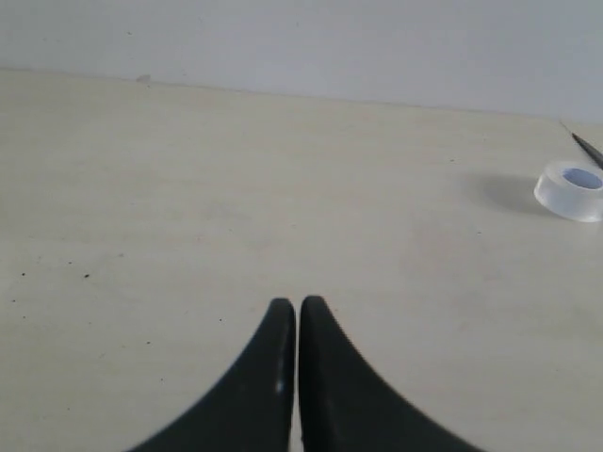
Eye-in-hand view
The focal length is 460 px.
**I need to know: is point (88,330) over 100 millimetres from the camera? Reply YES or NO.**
YES

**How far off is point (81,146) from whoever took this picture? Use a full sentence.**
The z-distance from the camera to point (81,146) is 499 millimetres.

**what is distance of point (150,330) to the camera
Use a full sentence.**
The distance from the camera to point (150,330) is 305 millimetres.

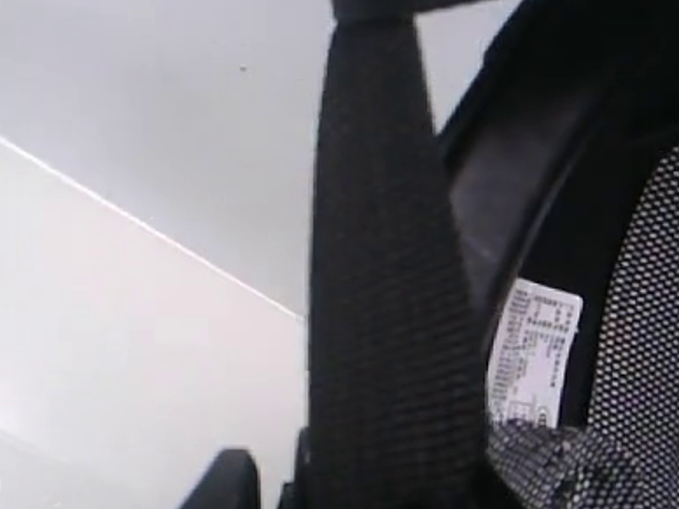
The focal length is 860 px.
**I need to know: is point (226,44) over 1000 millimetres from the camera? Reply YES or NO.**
NO

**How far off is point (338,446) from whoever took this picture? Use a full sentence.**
The z-distance from the camera to point (338,446) is 89 millimetres.

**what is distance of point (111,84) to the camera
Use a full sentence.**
The distance from the camera to point (111,84) is 709 millimetres.

